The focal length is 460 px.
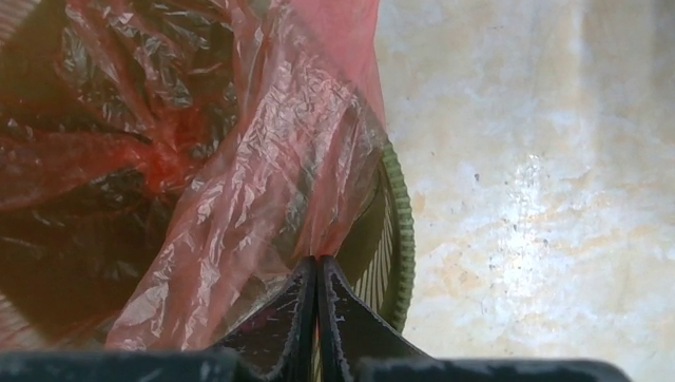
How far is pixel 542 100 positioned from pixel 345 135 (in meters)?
0.313

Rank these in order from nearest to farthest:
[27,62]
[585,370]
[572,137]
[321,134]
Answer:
[585,370] < [321,134] < [27,62] < [572,137]

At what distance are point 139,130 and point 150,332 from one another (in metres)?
0.193

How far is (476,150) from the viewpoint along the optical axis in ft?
1.345

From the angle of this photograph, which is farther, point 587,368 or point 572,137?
point 572,137

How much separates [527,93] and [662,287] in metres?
0.207

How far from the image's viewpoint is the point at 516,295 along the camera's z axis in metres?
0.417

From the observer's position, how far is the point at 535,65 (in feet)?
1.298

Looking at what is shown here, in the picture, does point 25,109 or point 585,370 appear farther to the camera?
point 25,109

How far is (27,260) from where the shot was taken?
27.6cm

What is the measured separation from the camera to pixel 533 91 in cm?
39.8

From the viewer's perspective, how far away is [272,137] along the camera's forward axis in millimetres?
149

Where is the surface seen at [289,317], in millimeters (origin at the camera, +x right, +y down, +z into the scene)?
(-10, 25, 91)

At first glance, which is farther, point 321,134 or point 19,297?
point 19,297

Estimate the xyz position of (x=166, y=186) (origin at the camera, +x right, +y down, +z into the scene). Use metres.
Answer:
(-0.128, -0.004, 0.339)

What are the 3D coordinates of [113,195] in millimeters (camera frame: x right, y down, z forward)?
(-161, 3, 323)

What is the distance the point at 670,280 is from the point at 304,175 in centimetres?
39.9

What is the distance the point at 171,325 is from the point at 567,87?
0.375m

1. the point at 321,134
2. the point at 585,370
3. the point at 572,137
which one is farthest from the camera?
the point at 572,137

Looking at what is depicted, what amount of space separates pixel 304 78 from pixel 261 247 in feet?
0.185

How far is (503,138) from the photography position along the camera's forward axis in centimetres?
40.6

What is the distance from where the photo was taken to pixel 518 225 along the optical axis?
41.1 centimetres

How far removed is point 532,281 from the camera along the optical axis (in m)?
0.414
